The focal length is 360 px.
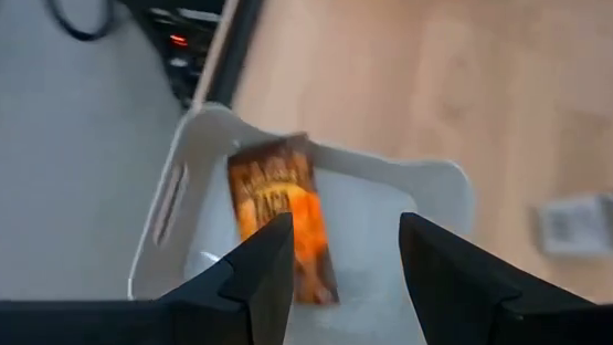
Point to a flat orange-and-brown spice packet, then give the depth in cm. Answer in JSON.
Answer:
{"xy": [306, 215], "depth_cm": 25.4}

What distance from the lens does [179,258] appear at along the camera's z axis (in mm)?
267

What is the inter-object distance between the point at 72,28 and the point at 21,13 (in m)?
0.331

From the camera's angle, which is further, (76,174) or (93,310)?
(76,174)

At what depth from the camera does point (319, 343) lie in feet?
0.906

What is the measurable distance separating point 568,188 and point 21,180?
1.375m

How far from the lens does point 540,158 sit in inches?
12.53

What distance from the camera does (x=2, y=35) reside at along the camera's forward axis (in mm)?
1222

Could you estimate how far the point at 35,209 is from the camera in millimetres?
1098

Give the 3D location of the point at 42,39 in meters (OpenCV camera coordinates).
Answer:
(-0.897, -0.453, 1.223)

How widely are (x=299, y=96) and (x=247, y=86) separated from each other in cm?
4.7

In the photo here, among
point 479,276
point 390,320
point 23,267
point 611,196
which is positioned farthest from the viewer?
point 23,267

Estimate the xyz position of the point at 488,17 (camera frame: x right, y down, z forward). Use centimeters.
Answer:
(18.1, -15.4, 34.9)

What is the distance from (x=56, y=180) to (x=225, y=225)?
1091mm

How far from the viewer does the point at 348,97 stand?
0.323 meters

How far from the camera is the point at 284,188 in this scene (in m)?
0.260

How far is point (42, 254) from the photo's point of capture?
3.507 feet

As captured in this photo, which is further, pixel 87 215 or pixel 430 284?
pixel 87 215
